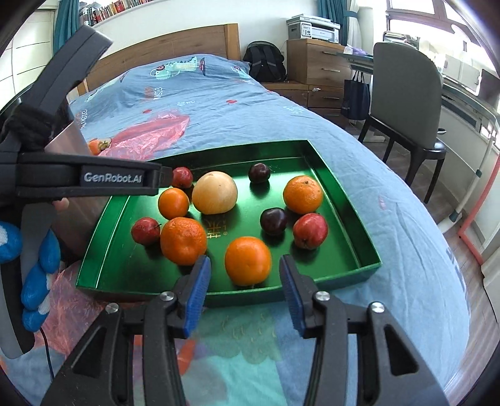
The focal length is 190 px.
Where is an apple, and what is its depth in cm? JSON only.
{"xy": [311, 227], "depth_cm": 16.7}
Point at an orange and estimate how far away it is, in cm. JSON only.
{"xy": [247, 258], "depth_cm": 14.9}
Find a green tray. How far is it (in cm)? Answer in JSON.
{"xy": [118, 269], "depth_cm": 17.9}
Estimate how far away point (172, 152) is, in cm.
33.8
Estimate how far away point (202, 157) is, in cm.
28.7
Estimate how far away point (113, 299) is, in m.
0.139
